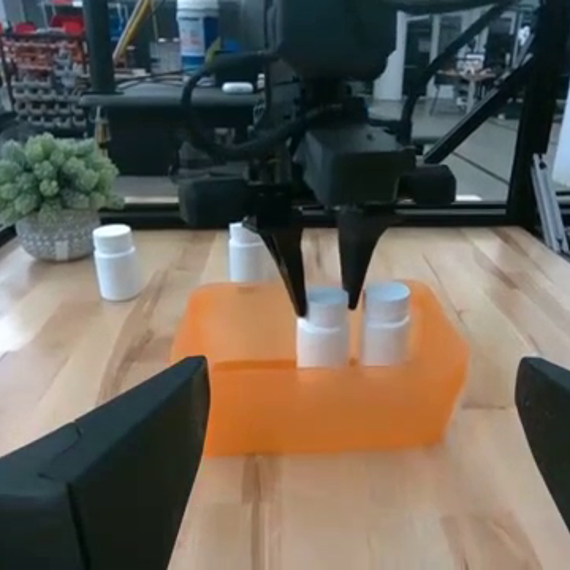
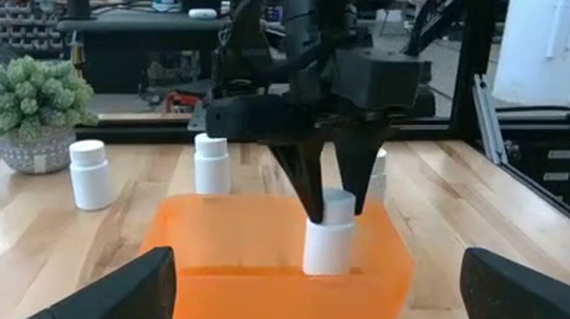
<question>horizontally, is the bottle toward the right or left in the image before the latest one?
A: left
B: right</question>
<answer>A</answer>
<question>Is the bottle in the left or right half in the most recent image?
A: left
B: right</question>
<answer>A</answer>
